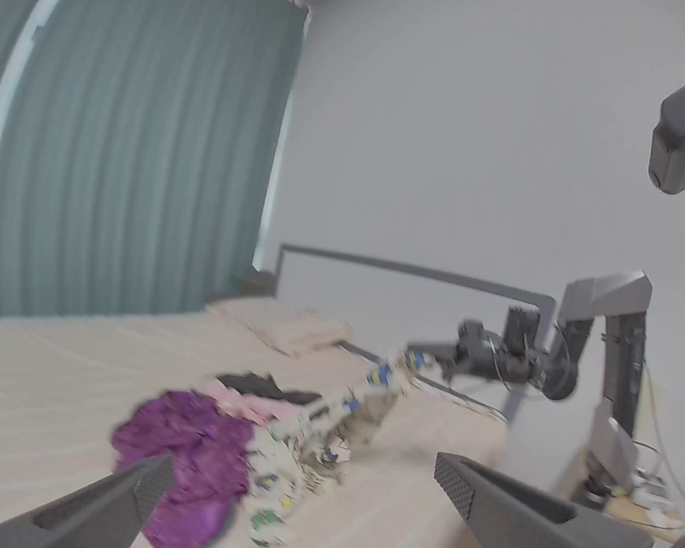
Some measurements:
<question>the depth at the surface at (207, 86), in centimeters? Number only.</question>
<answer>148.9</answer>
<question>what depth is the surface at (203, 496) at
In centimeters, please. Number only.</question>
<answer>28.3</answer>
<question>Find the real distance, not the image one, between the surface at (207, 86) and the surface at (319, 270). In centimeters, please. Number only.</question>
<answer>137.7</answer>
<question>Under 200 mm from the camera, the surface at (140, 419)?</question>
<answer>no</answer>
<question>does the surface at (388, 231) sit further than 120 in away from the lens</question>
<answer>no</answer>
